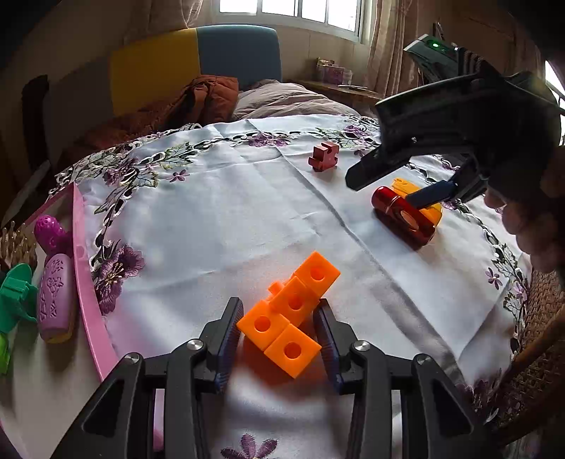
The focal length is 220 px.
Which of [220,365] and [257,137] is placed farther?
[257,137]

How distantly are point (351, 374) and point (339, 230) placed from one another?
5.11 inches

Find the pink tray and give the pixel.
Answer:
(88,282)

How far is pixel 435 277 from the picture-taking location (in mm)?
144

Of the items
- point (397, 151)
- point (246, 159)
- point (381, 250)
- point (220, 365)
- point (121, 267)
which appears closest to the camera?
point (220, 365)

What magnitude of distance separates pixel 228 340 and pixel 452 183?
0.210 meters

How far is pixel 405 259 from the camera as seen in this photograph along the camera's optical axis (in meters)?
0.157

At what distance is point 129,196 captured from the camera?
19.1 centimetres

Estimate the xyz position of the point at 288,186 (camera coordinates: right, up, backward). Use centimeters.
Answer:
(1.1, 6.2, -21.8)

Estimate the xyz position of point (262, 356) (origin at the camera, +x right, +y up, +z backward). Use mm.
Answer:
(-8, -58, -104)

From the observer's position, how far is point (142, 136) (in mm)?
445

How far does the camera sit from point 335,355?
0.071m

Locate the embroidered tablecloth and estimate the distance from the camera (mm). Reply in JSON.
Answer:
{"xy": [219, 226], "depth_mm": 171}

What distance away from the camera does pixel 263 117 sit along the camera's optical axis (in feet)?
1.652

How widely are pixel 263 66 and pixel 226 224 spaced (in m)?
0.944

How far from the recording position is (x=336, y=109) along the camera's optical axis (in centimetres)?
53.3

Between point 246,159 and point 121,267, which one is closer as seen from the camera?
point 121,267

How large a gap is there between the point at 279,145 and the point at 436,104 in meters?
0.249

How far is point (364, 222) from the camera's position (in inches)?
7.31
